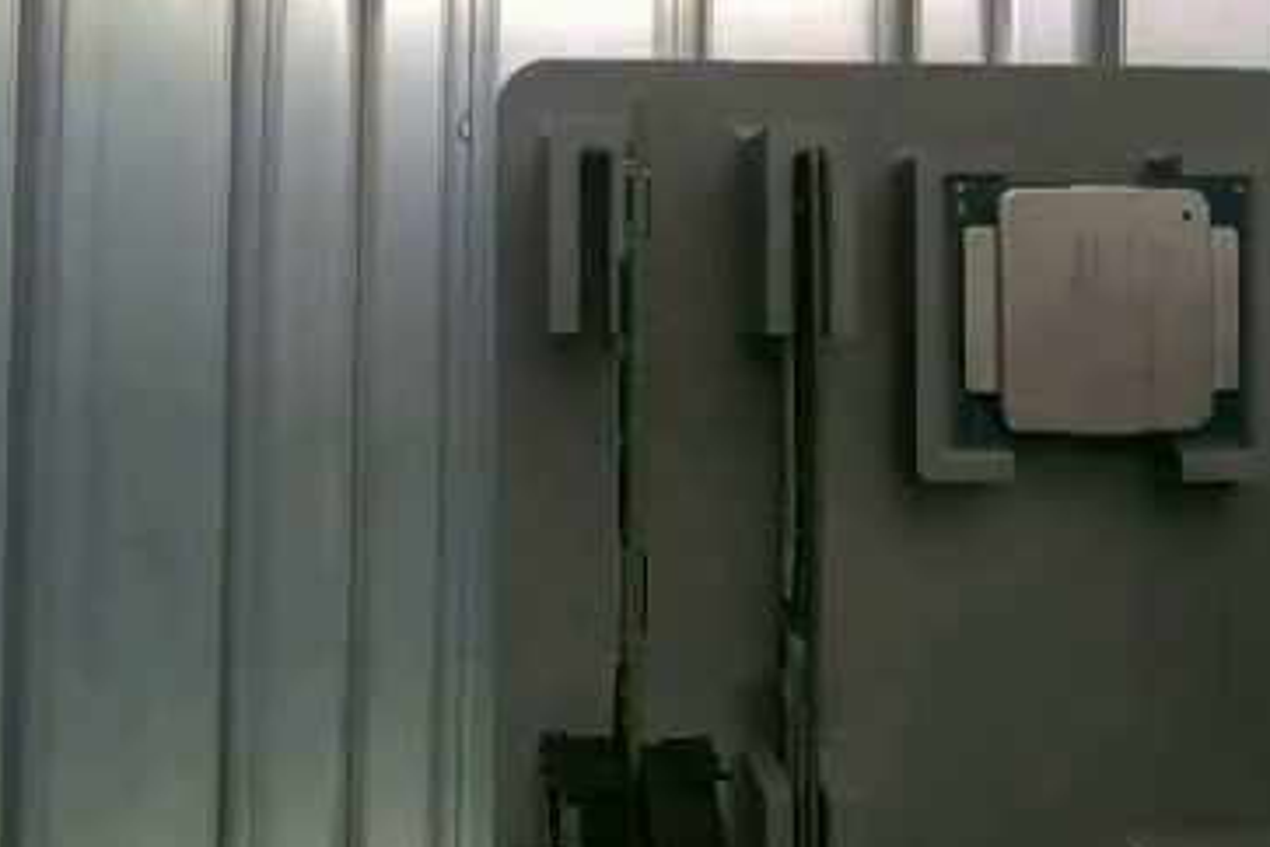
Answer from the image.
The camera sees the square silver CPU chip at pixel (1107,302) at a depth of 238 mm.
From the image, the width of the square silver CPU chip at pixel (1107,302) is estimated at 38 mm.
